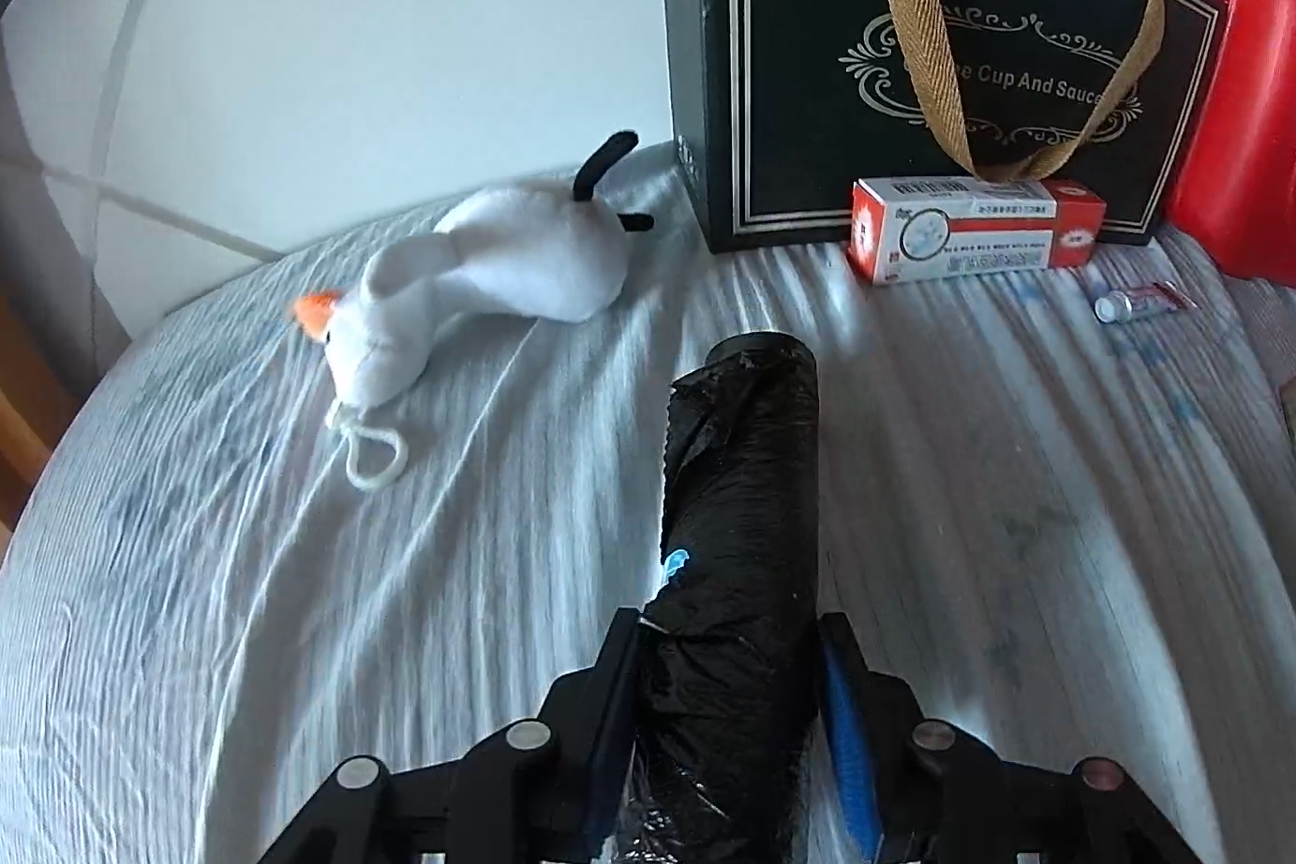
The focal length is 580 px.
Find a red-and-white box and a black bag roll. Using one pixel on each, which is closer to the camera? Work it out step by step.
Red-and-white box: pixel (916, 229), depth ≈ 21.0 cm
Black bag roll: pixel (707, 825), depth ≈ 8.2 cm
Depths: 8.2 < 21.0
Answer: black bag roll
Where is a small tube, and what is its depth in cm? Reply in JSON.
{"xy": [1124, 305], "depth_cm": 21.5}
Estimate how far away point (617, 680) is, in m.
0.096
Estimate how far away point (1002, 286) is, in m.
0.233
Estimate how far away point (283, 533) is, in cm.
16.4
